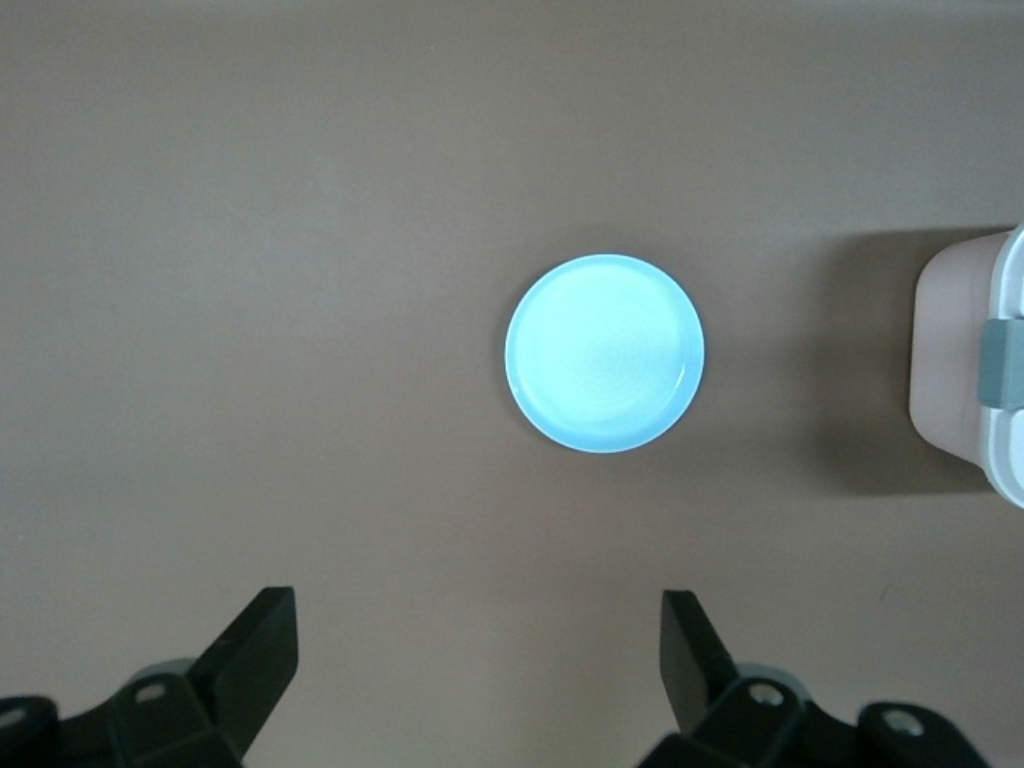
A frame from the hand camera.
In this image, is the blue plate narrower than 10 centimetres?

no

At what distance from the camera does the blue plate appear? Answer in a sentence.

The blue plate sits 59.3 centimetres from the camera.

